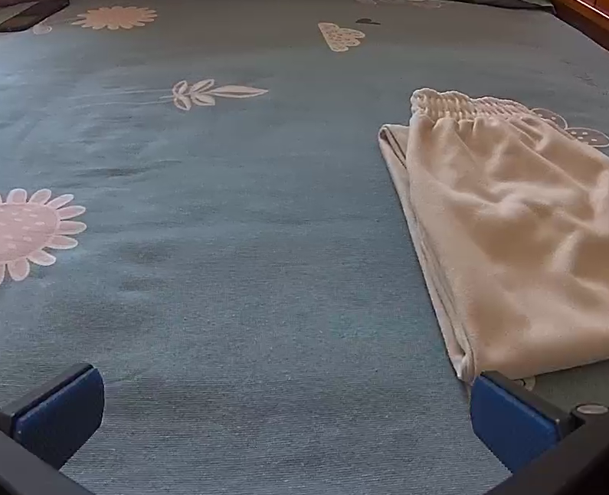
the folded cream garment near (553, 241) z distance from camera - 0.40 metres.
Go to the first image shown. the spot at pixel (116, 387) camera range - 0.33 metres.
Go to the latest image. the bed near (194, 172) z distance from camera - 0.51 metres.
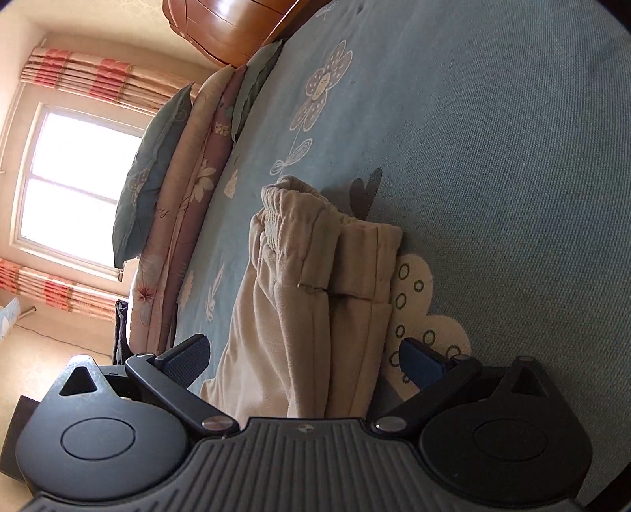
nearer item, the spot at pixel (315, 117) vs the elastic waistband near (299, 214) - The elastic waistband near (299, 214).
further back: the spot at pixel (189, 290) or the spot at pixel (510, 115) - The spot at pixel (189, 290).
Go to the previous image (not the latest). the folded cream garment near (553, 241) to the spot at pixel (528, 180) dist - 0.08 metres.
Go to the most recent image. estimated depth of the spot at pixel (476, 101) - 0.11 metres.
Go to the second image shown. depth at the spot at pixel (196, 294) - 0.64 metres.
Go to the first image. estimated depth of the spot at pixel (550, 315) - 0.35 metres.
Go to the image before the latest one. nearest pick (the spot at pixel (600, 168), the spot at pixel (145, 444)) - The spot at pixel (145, 444).
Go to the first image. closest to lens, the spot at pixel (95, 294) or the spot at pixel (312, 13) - The spot at pixel (95, 294).
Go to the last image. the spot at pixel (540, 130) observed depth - 0.08 metres.
